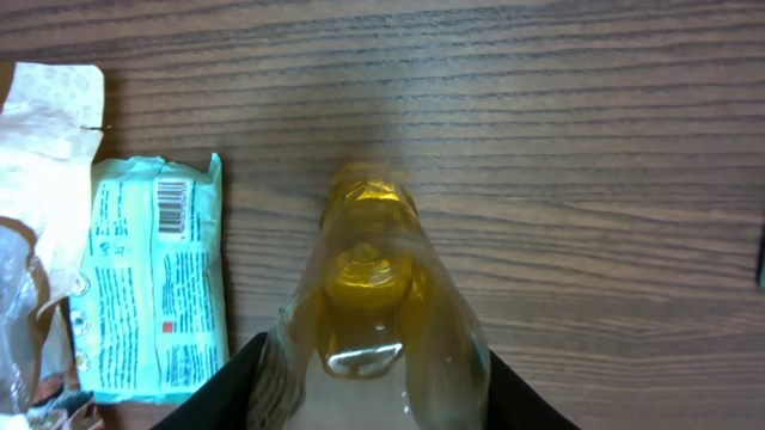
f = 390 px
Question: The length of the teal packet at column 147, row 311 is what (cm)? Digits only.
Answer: 12.1

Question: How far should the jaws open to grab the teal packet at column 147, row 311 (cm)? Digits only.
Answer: 6.6

